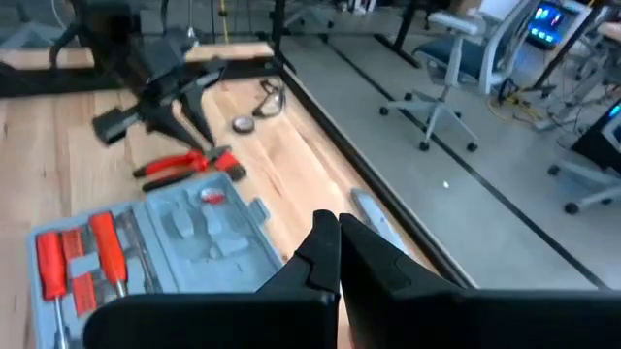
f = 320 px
From where the fingers are now, what move reaches the screwdriver seen at (50,257)? Give all three directions. Give it in cm.
left by 31.1 cm, then down by 16.1 cm, then forward by 20.7 cm
